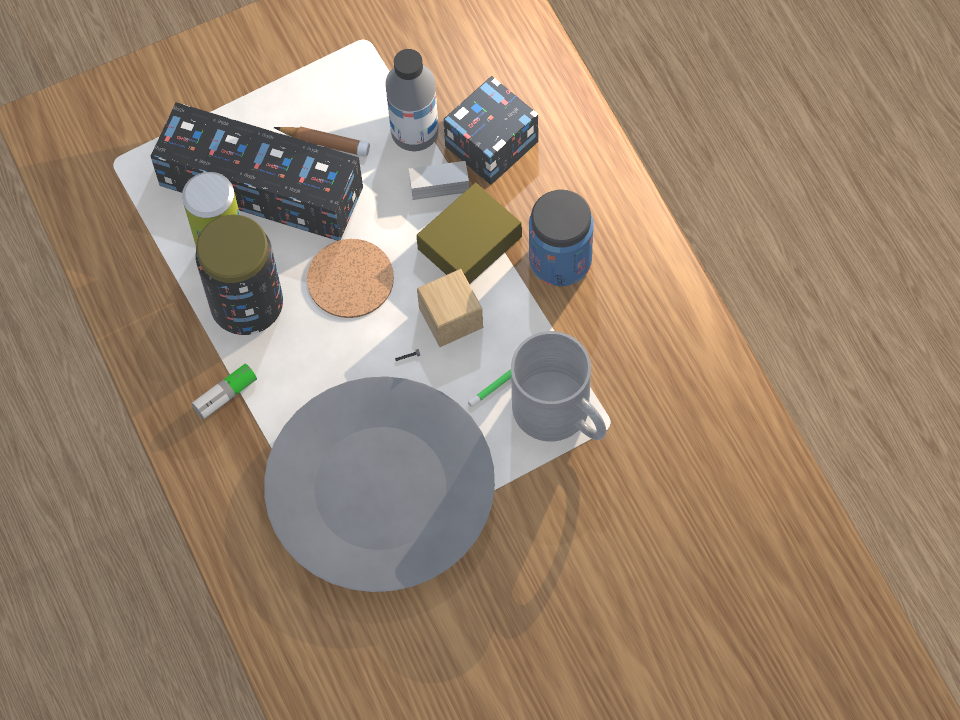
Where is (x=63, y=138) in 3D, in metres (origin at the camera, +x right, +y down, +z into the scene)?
(-0.458, -0.243, 2.555)

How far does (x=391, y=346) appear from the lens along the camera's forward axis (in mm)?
2441

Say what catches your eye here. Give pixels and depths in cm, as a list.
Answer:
- battery (224, 391): 240.2 cm
- block (450, 308): 240.1 cm

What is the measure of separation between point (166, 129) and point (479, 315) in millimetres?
394

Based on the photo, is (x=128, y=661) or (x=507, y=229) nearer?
(x=507, y=229)

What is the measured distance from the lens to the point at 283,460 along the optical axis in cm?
237.3

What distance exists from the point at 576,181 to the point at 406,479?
390mm

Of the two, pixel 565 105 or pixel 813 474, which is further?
pixel 565 105

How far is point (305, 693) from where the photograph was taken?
2.288m

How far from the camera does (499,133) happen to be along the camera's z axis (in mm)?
2474

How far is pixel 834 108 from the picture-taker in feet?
11.469

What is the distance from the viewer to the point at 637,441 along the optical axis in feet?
7.842

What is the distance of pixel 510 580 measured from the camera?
233.1 cm

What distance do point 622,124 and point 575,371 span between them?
1.164m

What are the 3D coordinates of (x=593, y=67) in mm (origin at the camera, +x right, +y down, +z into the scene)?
(173, -445, 3535)

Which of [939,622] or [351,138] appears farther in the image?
[939,622]

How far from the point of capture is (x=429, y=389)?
2.397 meters

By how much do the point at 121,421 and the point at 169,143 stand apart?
0.916 meters
